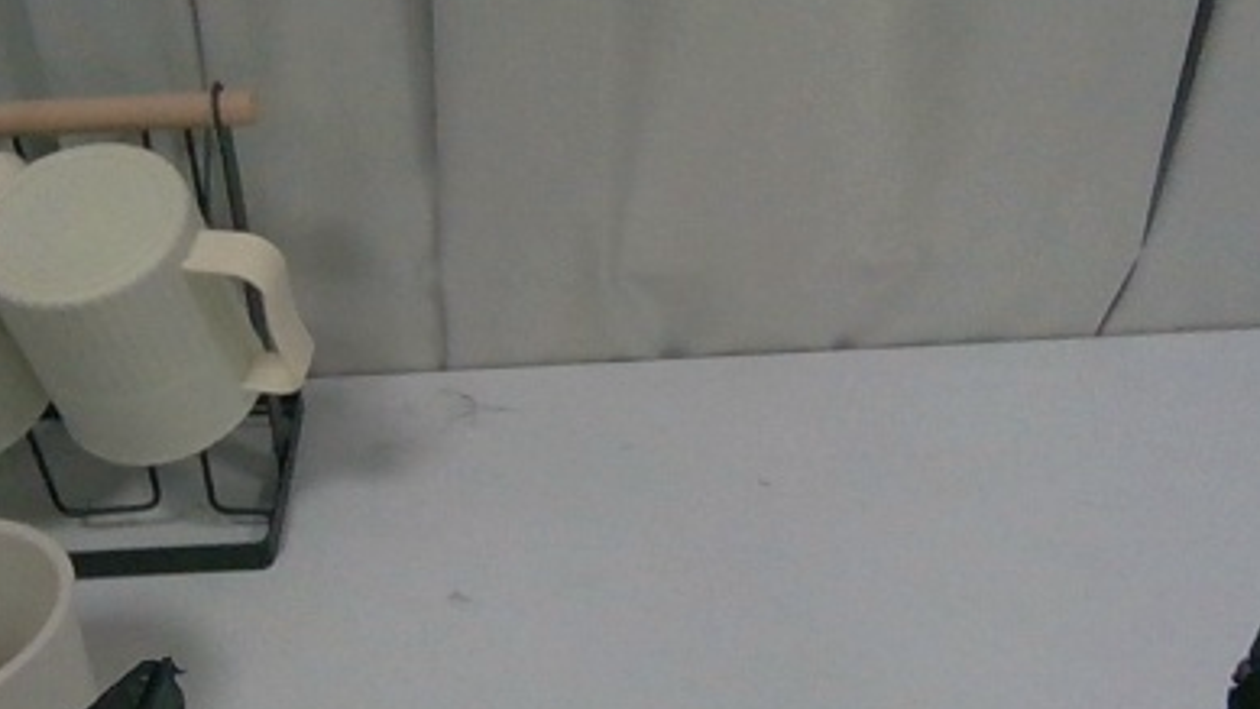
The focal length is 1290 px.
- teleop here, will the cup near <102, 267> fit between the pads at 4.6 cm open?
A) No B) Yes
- A
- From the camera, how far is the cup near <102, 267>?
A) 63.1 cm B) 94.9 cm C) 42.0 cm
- C
